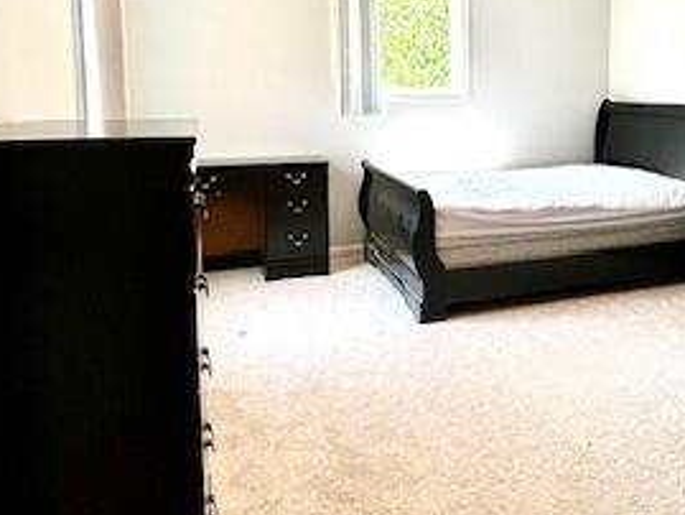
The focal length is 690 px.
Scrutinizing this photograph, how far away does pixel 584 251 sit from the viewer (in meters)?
3.80

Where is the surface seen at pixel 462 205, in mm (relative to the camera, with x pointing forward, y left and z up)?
(3608, -651, 283)

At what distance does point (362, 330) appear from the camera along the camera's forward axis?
3.66m

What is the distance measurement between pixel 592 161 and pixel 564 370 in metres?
2.83

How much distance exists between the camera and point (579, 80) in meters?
5.17

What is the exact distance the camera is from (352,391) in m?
3.00

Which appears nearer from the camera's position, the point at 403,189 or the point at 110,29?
the point at 110,29

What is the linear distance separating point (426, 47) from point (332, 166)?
111 cm

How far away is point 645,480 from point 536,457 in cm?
37

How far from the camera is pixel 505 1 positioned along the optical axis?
4.88 meters

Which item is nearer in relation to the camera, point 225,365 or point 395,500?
point 395,500

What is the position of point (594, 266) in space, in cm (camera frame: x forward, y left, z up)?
(383, -147, -6)

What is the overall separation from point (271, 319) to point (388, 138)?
5.54ft

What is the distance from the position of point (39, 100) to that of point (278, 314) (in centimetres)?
190

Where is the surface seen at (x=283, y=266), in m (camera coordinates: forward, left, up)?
(4.59, 0.32, -0.03)

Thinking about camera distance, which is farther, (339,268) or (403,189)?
(339,268)

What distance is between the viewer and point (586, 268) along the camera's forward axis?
12.6 ft

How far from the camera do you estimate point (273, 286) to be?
4486mm

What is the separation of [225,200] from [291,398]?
210 cm

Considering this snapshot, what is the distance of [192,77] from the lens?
4644mm

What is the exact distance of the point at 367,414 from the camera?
9.15 feet

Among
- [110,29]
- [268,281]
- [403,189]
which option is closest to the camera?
[110,29]

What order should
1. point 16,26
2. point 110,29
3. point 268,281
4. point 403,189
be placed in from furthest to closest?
point 268,281 → point 403,189 → point 110,29 → point 16,26
